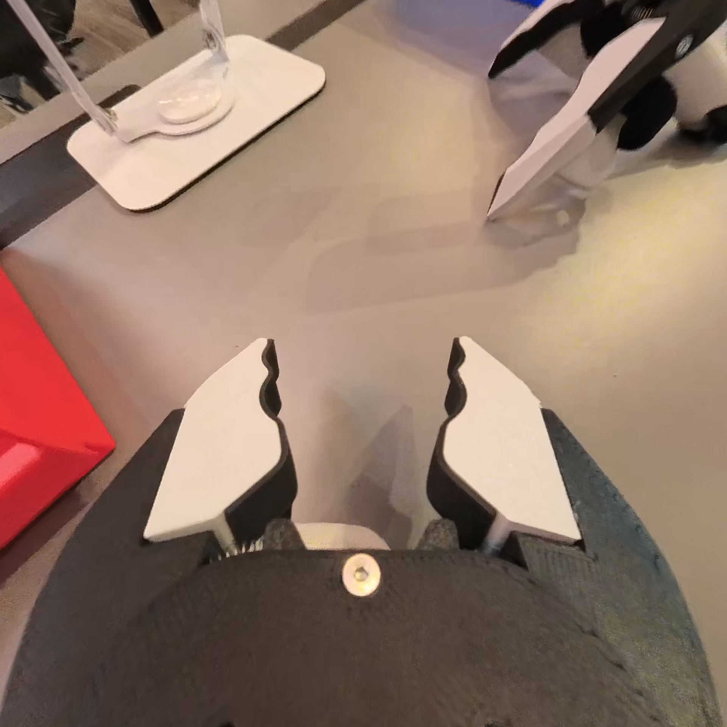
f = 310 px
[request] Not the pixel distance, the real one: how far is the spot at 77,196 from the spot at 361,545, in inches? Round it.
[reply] 15 in.
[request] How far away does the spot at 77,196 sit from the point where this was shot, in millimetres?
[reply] 271 mm.
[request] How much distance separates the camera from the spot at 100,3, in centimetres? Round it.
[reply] 229 cm.
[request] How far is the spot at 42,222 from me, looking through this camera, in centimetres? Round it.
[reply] 26 cm.
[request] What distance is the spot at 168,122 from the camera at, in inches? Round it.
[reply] 11 in.
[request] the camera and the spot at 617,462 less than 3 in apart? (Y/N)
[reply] N.
